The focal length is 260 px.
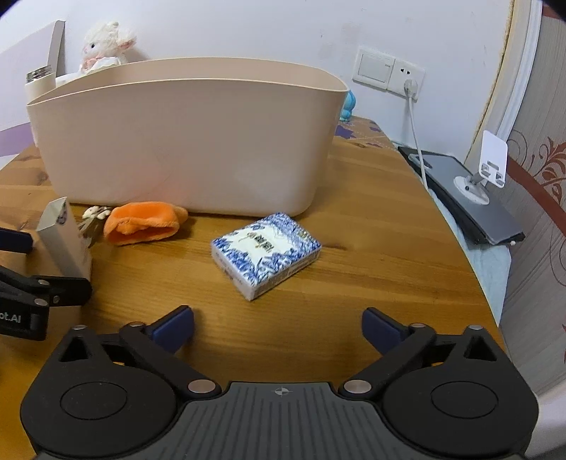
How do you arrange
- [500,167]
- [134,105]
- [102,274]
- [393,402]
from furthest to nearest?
[500,167] → [102,274] → [134,105] → [393,402]

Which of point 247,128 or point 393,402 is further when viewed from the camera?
point 247,128

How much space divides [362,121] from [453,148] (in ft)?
1.00

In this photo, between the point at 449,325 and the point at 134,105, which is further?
the point at 449,325

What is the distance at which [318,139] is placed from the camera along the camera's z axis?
6.68 inches

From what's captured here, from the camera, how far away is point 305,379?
0.445 ft

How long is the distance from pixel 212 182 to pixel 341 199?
0.465ft

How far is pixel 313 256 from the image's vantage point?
19.0 centimetres

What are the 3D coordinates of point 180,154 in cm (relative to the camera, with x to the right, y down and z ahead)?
(-7.0, -6.5, 16.7)

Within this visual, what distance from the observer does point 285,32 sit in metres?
0.43

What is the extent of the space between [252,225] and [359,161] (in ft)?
0.79

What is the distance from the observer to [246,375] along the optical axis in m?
0.13

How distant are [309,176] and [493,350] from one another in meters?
0.17

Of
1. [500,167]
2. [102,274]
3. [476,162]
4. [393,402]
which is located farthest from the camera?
[476,162]

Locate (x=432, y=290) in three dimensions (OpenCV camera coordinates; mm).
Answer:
(129, 36, 197)

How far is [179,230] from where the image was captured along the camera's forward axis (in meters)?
0.21

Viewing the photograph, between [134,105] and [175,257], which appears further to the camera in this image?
[175,257]

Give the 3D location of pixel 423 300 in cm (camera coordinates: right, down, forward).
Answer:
(11.5, 4.2, 18.9)

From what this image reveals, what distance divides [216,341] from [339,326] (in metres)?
0.08

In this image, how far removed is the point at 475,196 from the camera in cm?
44.0

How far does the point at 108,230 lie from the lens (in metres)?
0.16

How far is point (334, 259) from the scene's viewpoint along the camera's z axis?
0.21 metres

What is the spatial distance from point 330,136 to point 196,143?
0.307 feet
